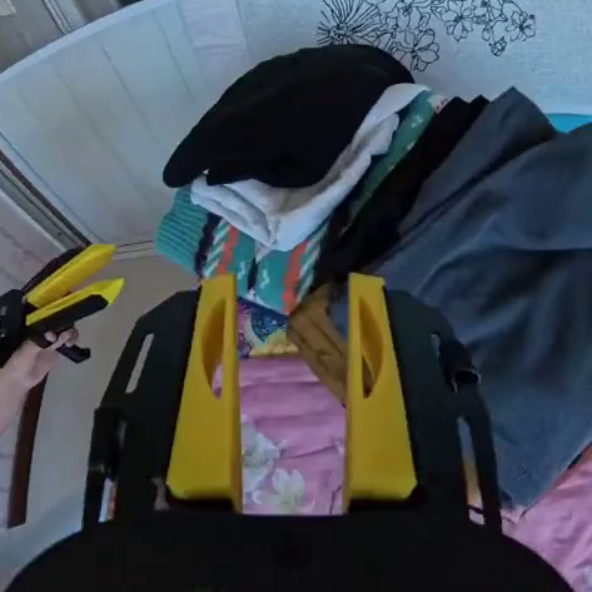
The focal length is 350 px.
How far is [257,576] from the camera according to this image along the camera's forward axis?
43 mm

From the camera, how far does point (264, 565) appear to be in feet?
0.146

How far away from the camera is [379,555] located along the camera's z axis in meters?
0.046

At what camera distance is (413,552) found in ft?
0.150

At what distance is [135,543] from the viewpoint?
1.79 inches

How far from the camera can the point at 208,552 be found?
0.150ft

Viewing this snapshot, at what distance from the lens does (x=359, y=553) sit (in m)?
0.046

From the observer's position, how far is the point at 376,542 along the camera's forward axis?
0.155ft

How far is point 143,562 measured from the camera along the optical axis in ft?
0.142
